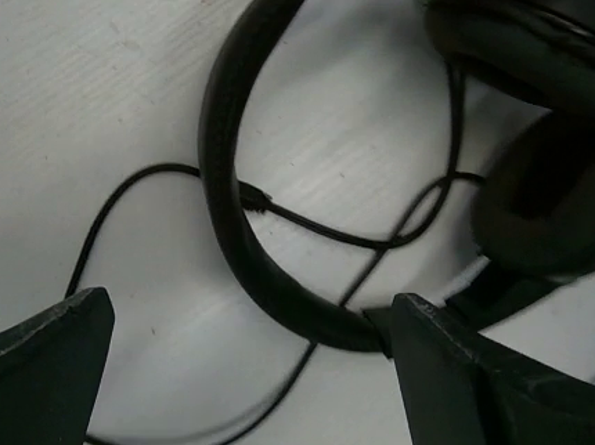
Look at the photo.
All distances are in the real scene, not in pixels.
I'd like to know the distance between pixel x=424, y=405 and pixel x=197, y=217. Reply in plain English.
Somewhere around 5.3 inches.
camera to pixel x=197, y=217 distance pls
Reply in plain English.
Around 9.0 inches.
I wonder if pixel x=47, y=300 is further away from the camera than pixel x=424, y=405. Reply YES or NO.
YES
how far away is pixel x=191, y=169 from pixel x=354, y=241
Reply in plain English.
~3.2 inches
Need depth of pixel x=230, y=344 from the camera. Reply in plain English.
I'd estimate 9.5 inches.
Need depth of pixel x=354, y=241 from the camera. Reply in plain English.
Around 9.8 inches.
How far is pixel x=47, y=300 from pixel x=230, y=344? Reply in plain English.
Approximately 3.1 inches.
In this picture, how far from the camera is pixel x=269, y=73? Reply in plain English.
About 9.0 inches from the camera.
